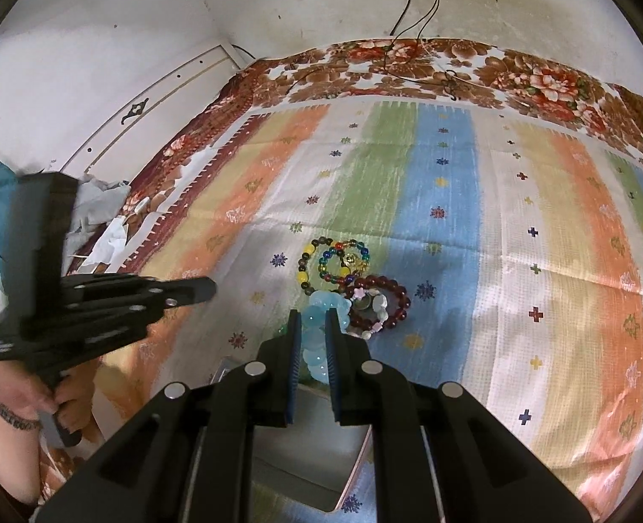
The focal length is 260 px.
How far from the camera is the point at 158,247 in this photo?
0.44m

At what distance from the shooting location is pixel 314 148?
48.1cm

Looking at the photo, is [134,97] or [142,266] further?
[134,97]

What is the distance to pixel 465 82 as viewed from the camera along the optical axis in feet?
1.74

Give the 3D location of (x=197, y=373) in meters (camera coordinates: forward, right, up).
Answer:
(0.275, -0.151, -0.140)

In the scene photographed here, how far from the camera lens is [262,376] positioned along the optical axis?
0.07 meters

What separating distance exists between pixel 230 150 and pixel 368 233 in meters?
0.46

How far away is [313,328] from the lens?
0.13 m

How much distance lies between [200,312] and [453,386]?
334mm

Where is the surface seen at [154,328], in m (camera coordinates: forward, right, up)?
(0.326, -0.251, -0.103)

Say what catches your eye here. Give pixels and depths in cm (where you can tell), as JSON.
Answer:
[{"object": "shallow grey tray", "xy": [310, 465], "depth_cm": 19.5}, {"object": "light blue bead bracelet", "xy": [317, 337]}, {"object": "floral bedspread", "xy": [527, 78]}, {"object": "striped cloth", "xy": [506, 219], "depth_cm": 28.7}]

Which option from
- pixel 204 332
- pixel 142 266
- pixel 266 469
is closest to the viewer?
pixel 266 469

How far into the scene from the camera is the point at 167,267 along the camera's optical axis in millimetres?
399

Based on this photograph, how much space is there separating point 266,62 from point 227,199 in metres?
0.89

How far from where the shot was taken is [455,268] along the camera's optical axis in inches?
10.80

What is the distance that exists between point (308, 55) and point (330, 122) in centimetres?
61.0

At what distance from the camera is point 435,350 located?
0.23 m

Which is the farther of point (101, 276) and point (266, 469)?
point (266, 469)
